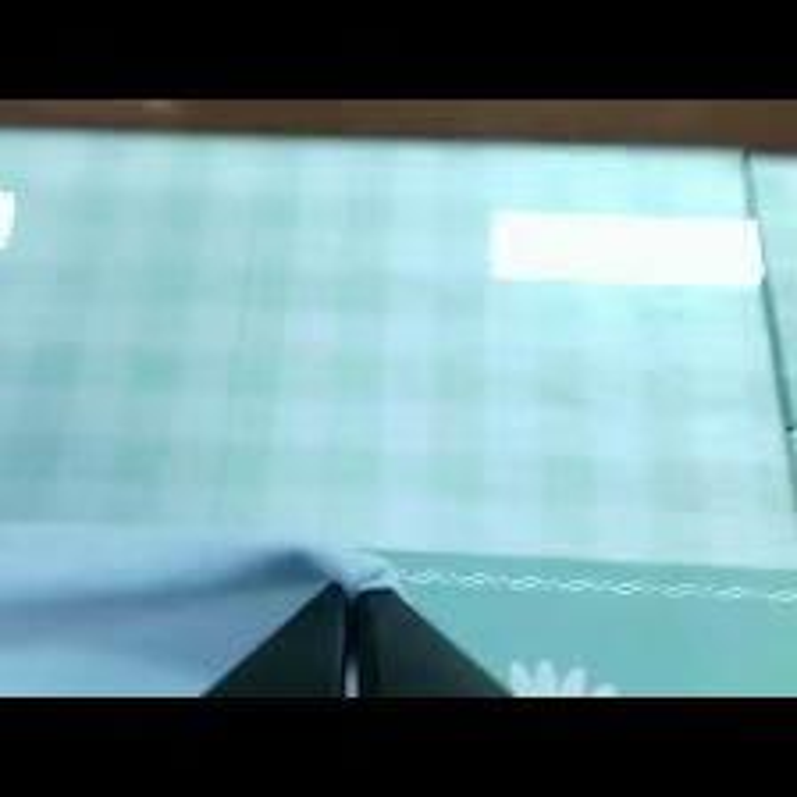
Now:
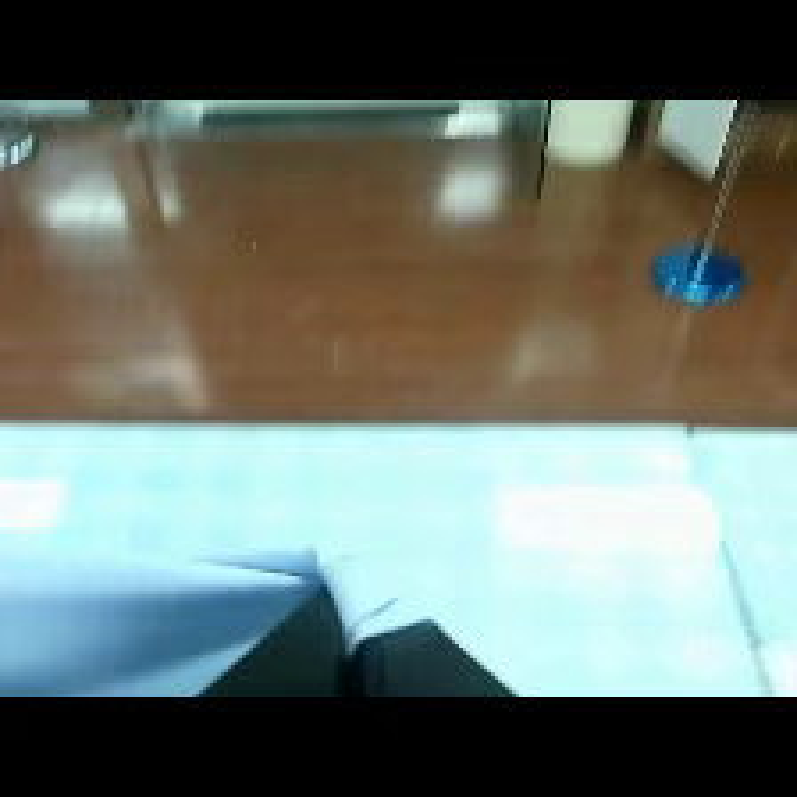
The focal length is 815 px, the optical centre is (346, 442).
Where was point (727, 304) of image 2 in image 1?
out of view
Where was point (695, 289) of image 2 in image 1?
out of view
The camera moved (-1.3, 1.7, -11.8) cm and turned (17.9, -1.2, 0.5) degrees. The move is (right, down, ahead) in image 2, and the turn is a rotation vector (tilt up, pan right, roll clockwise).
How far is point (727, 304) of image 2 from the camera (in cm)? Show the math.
Match in image 1: out of view, so can't triangulate
Estimated depth ≈ 80.4 cm
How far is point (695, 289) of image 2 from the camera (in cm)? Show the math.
Match in image 1: out of view, so can't triangulate
Estimated depth ≈ 80.9 cm
